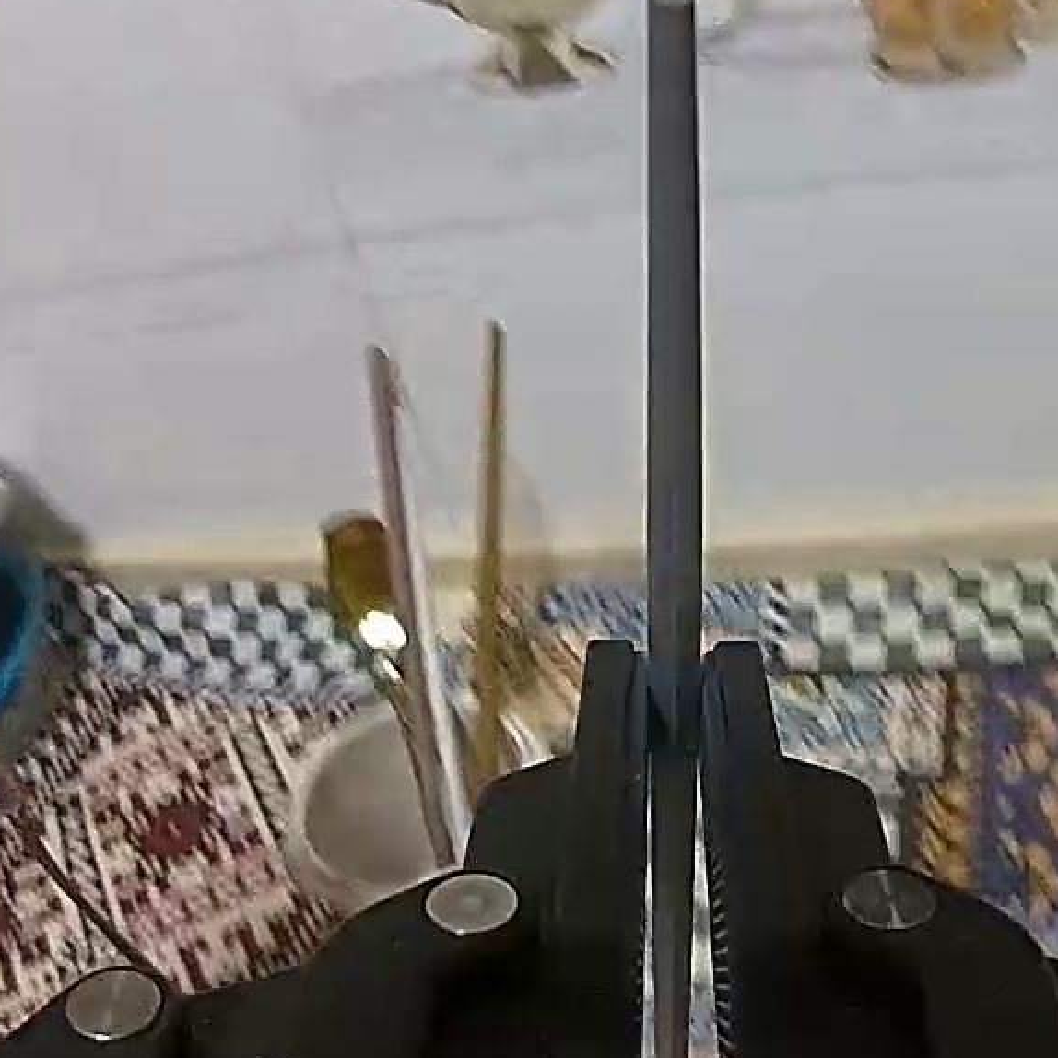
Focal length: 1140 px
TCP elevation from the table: 27 cm
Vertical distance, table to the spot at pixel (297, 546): 4 cm
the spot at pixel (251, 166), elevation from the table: 24 cm
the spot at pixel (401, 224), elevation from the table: 20 cm
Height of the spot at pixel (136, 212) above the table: 23 cm
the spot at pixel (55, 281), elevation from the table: 20 cm
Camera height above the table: 37 cm
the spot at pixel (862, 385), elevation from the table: 11 cm
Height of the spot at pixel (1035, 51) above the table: 24 cm
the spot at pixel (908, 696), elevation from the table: 0 cm
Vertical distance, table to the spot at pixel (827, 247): 17 cm
